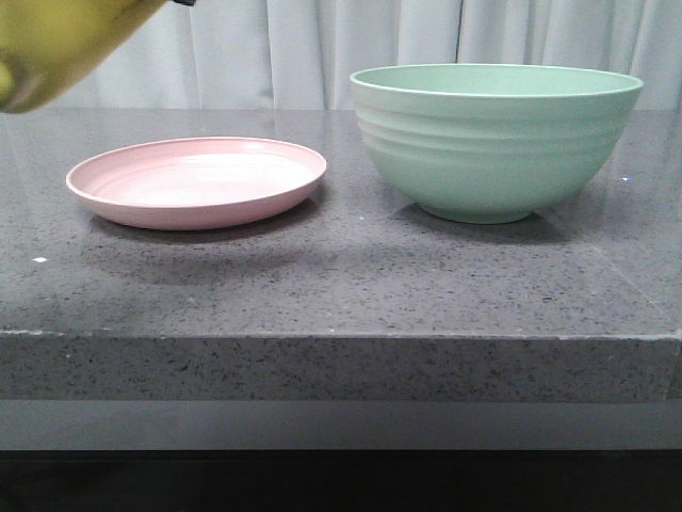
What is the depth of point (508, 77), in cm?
46.1
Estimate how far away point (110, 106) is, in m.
0.85
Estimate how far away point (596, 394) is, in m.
0.26
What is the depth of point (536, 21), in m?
0.82
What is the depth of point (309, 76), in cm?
81.2
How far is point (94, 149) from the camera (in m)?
0.86
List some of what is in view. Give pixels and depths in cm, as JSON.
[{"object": "green bowl", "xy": [464, 143], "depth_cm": 30.8}, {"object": "pink plate", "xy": [135, 185], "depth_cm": 45.5}, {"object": "white curtain", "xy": [253, 53], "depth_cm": 80.5}]
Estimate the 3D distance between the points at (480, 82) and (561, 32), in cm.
41.2
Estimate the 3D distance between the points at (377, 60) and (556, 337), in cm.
66.5
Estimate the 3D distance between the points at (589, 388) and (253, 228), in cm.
23.1
